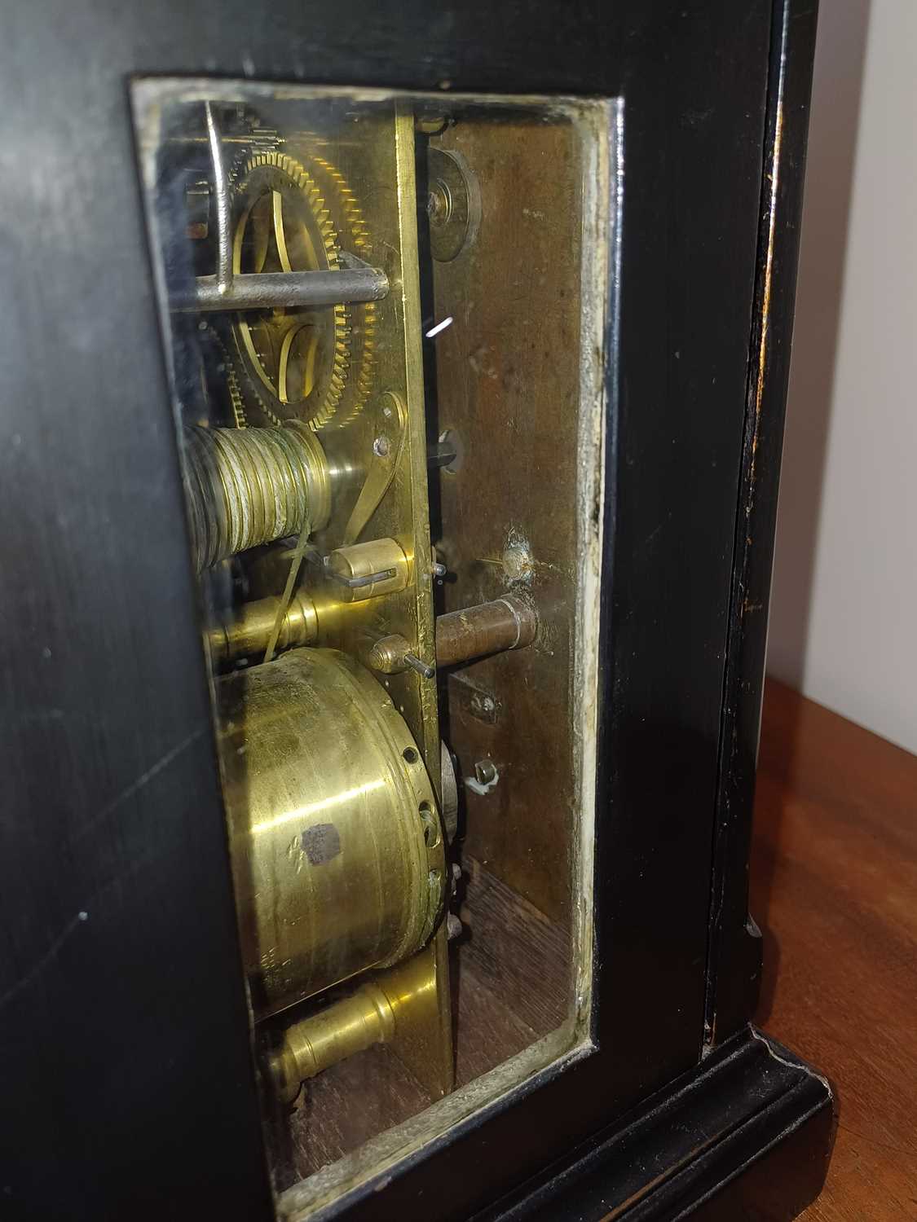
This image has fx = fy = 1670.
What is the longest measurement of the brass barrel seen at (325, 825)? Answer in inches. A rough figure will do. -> About 2 inches, I think.
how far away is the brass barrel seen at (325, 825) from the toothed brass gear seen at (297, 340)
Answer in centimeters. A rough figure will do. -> That's roughly 8 centimeters.
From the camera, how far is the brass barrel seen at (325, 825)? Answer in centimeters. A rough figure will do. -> The depth is 27 centimeters.
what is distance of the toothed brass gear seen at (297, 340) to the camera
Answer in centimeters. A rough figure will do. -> It's 29 centimeters away.
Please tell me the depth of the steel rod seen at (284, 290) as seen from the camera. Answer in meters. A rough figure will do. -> Looks like 0.25 meters.
